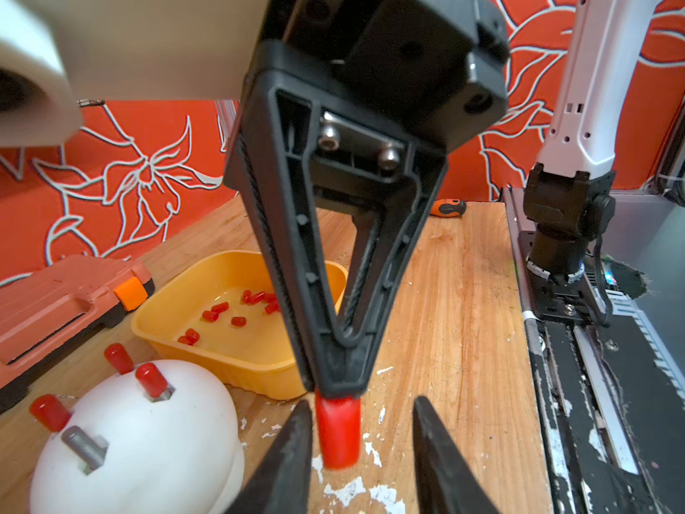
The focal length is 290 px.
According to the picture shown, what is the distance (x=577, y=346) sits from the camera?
311mm

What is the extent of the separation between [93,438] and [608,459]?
36.7 centimetres

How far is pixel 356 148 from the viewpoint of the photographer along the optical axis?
0.097 m

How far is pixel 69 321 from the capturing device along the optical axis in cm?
42.2

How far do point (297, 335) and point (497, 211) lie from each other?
59.3 centimetres

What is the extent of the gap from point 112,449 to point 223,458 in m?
0.066

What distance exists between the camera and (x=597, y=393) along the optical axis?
0.877ft

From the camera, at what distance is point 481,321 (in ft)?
1.160

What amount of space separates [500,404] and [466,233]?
1.035 ft

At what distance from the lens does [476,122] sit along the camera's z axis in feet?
0.306

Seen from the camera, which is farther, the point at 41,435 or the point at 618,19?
the point at 41,435

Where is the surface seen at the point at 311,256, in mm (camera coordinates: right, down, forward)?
(-9, 0, 91)

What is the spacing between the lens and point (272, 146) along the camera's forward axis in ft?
0.268

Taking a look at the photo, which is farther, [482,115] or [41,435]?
[41,435]

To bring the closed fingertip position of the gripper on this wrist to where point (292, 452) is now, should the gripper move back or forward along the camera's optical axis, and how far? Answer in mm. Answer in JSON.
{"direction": "back", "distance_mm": 22}

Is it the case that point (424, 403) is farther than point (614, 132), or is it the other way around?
point (614, 132)

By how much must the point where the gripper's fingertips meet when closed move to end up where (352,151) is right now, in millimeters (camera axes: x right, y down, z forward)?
(-1, -82, 1)

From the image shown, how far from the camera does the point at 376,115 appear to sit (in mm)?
96

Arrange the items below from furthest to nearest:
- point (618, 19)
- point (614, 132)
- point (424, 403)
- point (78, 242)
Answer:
point (78, 242), point (614, 132), point (618, 19), point (424, 403)

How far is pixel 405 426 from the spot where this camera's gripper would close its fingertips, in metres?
0.206

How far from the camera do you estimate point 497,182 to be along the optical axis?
672 millimetres

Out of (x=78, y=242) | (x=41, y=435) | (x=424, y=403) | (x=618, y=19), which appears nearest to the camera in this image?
(x=424, y=403)

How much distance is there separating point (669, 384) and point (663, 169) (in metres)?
0.495

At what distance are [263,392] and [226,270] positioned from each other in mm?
213

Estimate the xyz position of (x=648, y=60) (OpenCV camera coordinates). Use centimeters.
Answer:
(54.5, -32.7, 47.2)

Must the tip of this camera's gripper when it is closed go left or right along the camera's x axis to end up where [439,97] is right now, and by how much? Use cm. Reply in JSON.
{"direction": "right", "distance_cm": 2.5}

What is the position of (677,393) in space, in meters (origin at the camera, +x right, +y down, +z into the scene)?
(0.311, 0.119, 0.253)
